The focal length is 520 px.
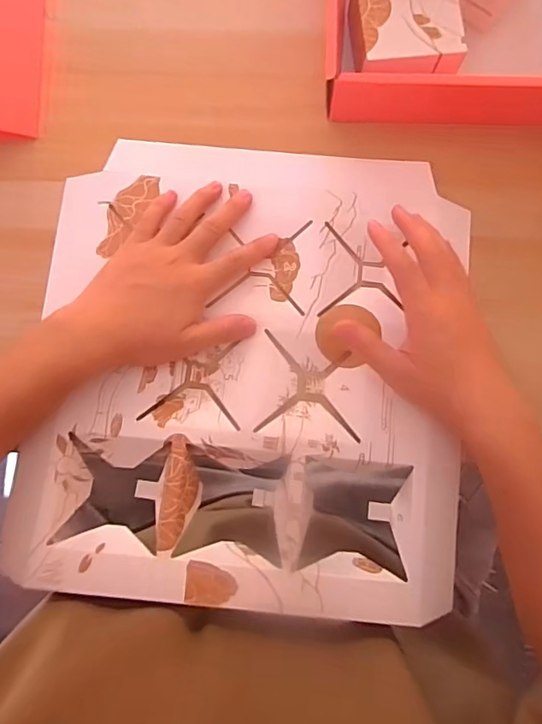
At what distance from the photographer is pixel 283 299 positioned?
45.3 centimetres

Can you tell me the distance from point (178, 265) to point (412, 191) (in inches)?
8.39

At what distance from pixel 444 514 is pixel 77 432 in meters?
0.308

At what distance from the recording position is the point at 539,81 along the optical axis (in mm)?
431

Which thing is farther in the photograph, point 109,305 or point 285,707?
point 109,305

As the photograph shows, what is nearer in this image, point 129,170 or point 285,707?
point 285,707

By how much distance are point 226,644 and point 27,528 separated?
0.180 meters

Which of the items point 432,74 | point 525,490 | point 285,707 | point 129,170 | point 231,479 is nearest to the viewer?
point 285,707

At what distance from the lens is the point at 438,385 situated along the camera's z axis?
37.7 centimetres

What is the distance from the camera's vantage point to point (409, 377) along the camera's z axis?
38.3cm

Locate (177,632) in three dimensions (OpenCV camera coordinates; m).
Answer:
(-0.067, 0.194, 0.408)

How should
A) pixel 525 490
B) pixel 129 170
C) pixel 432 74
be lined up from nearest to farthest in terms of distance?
1. pixel 525 490
2. pixel 432 74
3. pixel 129 170

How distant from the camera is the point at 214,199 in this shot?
46.0 cm

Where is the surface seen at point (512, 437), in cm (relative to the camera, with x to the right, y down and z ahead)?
(17.6, 5.3, 38.2)

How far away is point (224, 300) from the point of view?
45.8 centimetres

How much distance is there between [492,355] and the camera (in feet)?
1.265

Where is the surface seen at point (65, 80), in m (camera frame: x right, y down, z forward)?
(-0.199, -0.273, 0.486)

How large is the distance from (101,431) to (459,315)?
30.3cm

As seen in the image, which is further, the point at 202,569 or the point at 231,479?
the point at 231,479

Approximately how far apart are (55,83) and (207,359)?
0.307m

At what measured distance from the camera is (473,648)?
546mm

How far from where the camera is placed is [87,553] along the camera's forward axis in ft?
1.432

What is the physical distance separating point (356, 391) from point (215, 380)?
120 mm
